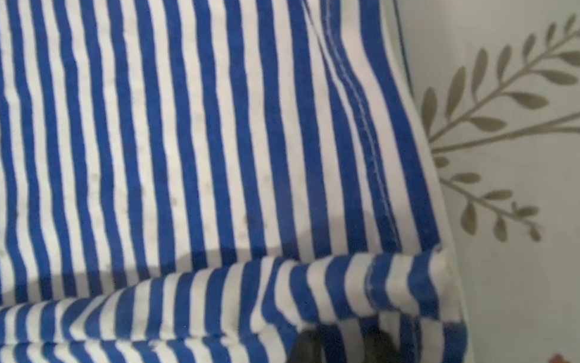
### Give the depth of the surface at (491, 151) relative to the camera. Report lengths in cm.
Estimated at 8.6 centimetres.

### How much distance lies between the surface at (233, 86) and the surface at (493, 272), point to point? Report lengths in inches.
Best guess: 3.0 inches.

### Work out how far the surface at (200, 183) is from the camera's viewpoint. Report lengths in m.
I'd estimate 0.111 metres.

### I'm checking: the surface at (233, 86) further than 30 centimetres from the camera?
no

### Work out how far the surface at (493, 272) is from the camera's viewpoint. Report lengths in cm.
The surface at (493, 272) sits about 8.9 centimetres away.

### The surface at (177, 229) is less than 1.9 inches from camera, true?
no

